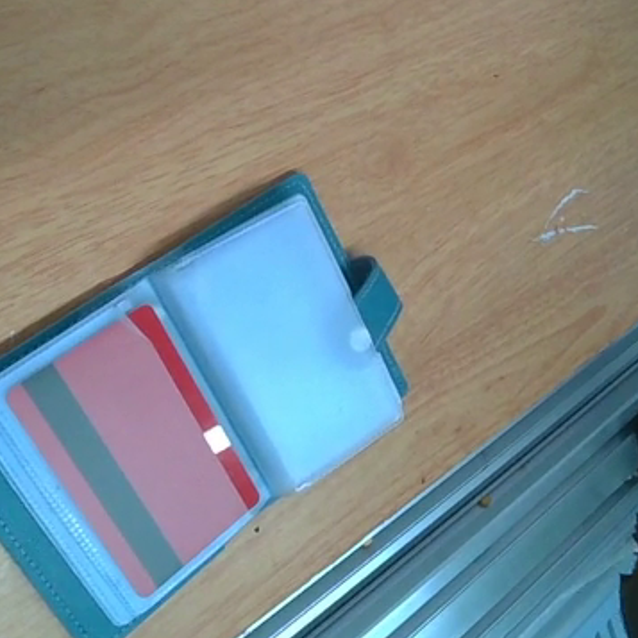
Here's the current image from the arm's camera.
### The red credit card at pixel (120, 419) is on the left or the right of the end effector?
Left.

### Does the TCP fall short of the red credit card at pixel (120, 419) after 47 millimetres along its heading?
Yes.

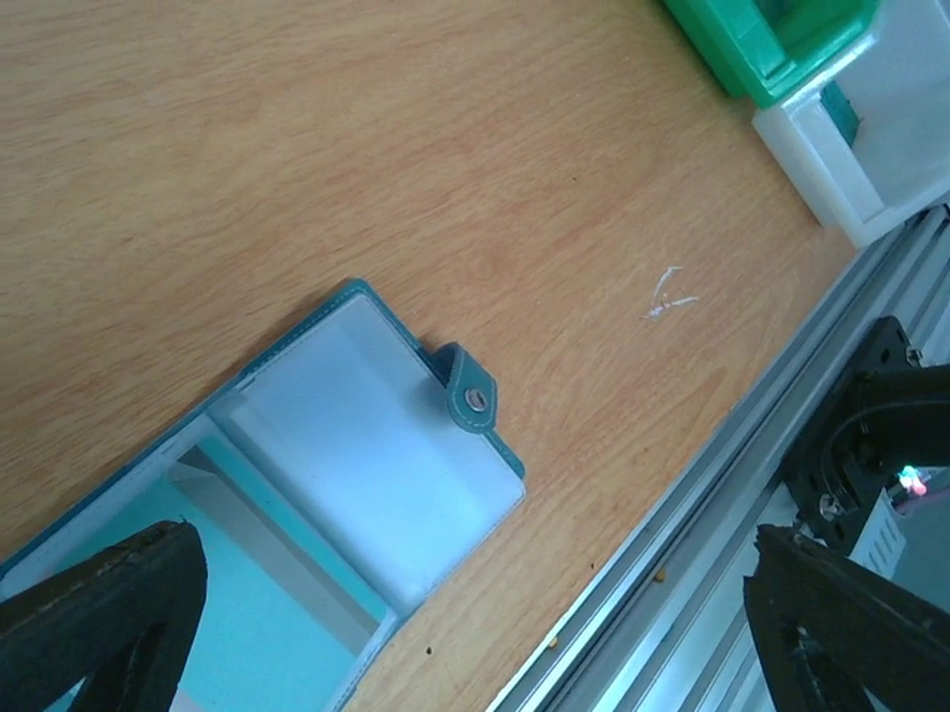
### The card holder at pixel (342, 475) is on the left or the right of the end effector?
Left.

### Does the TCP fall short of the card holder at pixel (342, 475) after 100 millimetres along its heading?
No.

